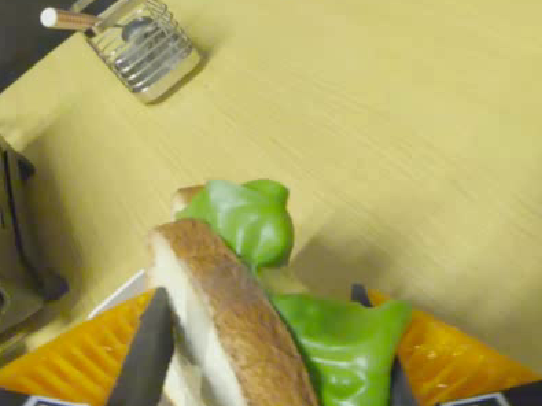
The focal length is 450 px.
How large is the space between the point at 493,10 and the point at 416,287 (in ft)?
0.91

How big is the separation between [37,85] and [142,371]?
52.6 cm

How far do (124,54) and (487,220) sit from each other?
31.5 centimetres

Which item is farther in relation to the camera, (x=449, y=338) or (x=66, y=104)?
(x=66, y=104)

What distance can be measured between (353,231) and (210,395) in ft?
0.53

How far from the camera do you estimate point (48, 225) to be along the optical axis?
0.33 meters

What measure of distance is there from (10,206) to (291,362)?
11.97 inches

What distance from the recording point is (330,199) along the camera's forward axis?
27.0 centimetres

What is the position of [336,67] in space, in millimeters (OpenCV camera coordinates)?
(53, -121, 337)

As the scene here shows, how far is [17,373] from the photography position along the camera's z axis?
0.282 feet

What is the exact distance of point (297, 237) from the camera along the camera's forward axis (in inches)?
10.27

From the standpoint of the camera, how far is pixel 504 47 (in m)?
0.29

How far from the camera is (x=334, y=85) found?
32.5 cm

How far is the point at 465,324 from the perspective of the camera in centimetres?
20.2

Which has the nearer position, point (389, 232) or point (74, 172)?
point (389, 232)

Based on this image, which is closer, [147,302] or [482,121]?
[147,302]

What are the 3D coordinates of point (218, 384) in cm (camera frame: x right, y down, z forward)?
(-1.2, 5.2, 10.2)

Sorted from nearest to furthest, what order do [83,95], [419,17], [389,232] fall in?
[389,232] → [419,17] → [83,95]

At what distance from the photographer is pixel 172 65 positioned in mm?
370

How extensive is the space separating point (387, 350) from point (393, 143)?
0.20m

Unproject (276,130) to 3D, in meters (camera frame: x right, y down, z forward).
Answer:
(0.004, -0.058, 0.315)

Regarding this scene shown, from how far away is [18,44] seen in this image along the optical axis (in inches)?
22.28

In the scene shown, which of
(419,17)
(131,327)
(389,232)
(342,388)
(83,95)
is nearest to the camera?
(342,388)
